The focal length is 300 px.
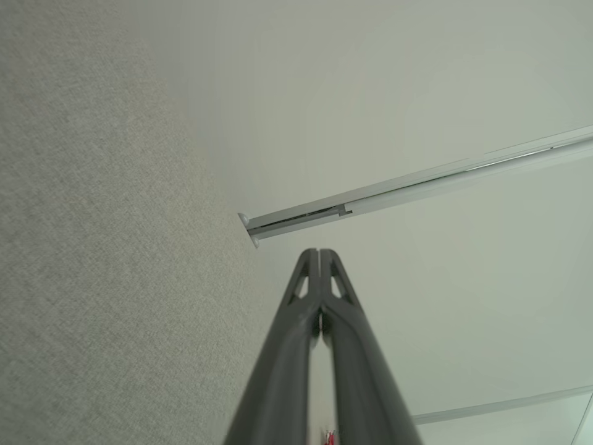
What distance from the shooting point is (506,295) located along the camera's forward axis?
855mm

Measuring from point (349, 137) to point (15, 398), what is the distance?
0.655m

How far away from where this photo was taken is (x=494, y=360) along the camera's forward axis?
0.991 metres

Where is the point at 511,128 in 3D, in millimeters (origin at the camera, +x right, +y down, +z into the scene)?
(481, -213, 637)

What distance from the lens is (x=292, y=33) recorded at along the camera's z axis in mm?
595

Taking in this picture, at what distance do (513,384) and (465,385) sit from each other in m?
0.191

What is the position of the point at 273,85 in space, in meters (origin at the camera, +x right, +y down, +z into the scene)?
(-0.045, -0.282, 0.642)

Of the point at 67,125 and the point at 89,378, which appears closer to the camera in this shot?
the point at 89,378

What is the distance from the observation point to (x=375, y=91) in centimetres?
63.0

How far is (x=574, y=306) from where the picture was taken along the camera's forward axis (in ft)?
2.804

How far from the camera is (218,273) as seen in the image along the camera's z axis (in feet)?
1.047

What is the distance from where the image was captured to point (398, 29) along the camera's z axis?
1.886 ft

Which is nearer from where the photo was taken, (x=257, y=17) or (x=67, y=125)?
(x=67, y=125)

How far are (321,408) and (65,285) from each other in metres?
0.496

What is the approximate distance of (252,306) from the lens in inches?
14.63

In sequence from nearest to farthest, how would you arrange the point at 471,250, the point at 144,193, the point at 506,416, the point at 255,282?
the point at 144,193 < the point at 255,282 < the point at 471,250 < the point at 506,416

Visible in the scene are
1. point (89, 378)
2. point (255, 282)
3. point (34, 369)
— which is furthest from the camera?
point (255, 282)

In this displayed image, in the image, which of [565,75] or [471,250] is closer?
[565,75]

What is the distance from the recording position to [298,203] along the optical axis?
76.5 centimetres

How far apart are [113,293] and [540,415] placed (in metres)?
1.672

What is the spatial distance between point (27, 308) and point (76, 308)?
0.078ft

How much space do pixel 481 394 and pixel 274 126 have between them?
49.20 inches

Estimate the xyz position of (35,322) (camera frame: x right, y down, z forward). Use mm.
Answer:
(-123, 47, 148)
